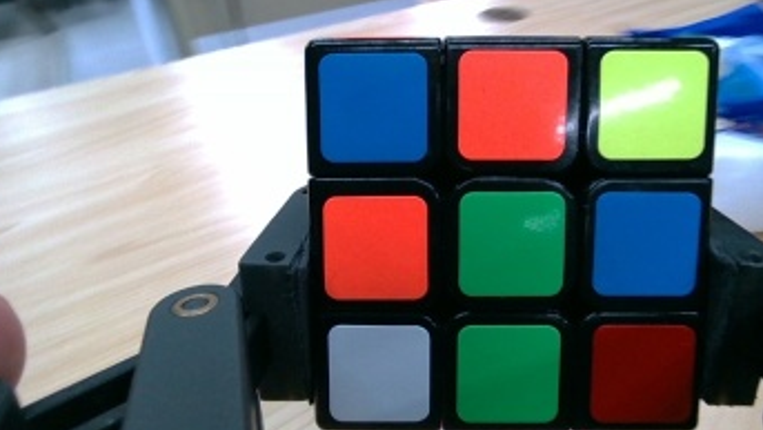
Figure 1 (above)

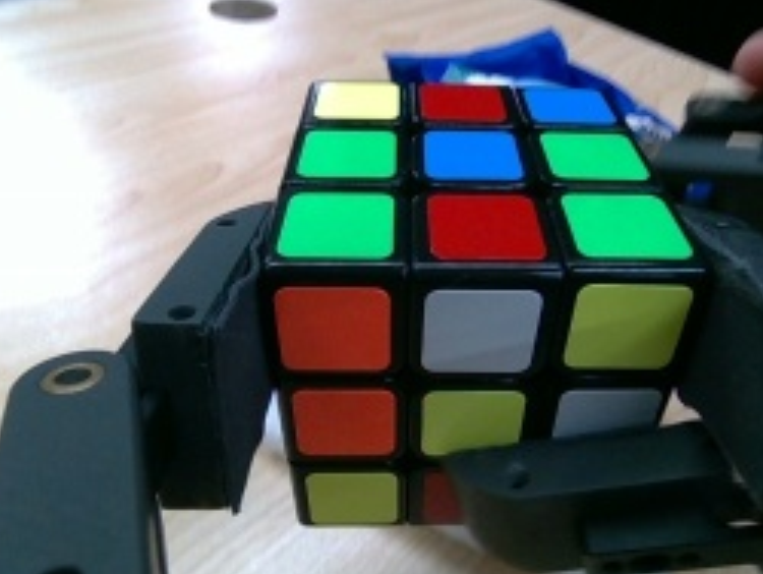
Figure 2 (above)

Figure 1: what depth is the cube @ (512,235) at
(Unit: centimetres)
approx. 7.6 cm
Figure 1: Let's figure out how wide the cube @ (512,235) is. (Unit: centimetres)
approx. 1.6 cm
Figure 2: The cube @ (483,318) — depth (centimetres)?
approx. 8.1 cm
